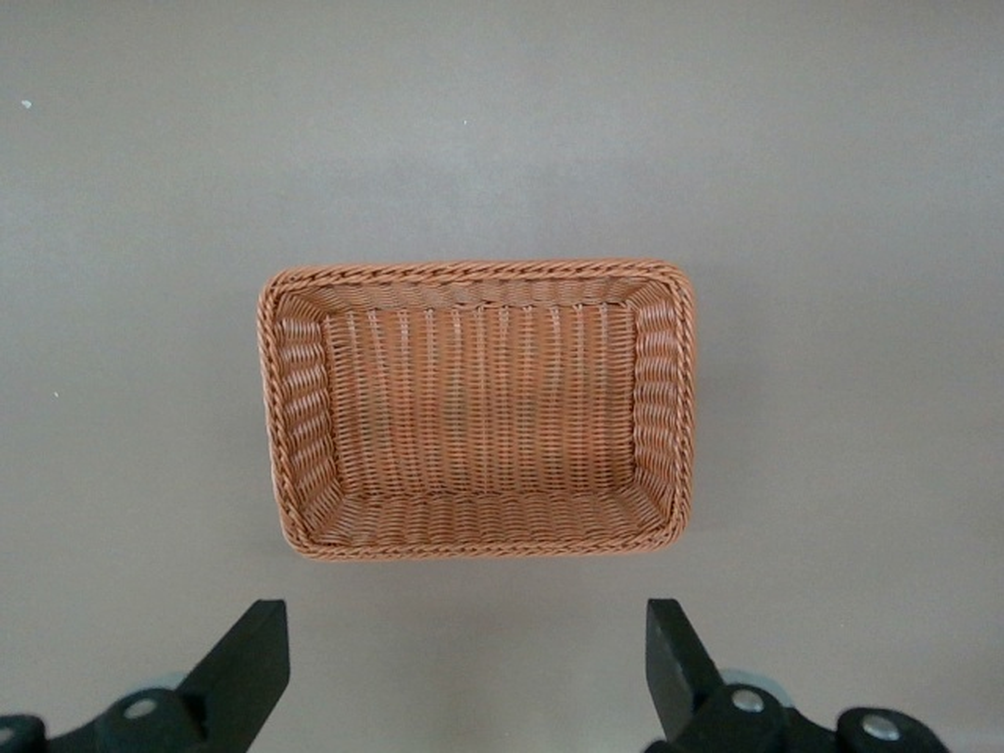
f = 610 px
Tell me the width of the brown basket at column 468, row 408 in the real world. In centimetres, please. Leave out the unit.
23.7
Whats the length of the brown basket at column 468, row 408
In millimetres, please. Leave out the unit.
337
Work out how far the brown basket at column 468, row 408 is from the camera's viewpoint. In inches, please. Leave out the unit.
21.4
